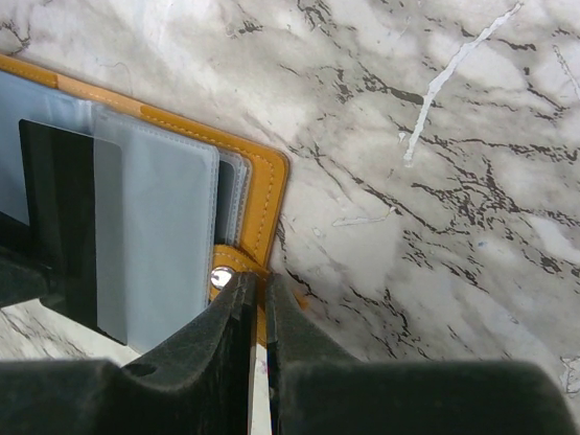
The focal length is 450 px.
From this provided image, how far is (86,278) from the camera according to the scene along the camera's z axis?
0.185 m

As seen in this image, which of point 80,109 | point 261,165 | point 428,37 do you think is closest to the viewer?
point 428,37

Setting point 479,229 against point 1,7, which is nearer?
point 479,229

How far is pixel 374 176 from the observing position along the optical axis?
12.9 centimetres

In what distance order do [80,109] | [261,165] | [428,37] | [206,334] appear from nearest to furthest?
[206,334] → [428,37] → [261,165] → [80,109]

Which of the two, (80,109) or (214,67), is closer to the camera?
(214,67)

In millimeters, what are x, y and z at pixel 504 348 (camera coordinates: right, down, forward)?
(59, 36, 125)

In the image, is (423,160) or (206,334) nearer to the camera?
(206,334)

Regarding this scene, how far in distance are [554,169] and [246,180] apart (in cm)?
8.4

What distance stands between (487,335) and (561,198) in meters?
0.042

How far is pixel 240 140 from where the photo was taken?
0.142m

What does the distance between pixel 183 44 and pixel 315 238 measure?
0.075m

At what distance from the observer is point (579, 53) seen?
9.9cm

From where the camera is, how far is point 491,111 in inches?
4.34

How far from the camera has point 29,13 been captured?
173mm

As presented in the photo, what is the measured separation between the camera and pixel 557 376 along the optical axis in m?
0.121

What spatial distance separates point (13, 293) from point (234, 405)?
12.4 centimetres

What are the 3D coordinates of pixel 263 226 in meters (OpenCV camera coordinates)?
(-0.009, 0.003, 0.147)

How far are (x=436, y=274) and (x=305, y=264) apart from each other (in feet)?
0.134

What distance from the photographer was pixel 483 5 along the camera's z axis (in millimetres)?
105

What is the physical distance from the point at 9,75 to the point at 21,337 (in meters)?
0.153

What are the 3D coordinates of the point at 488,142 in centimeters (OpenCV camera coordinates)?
(4.9, -1.8, 11.3)

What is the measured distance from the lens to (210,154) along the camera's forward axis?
140mm
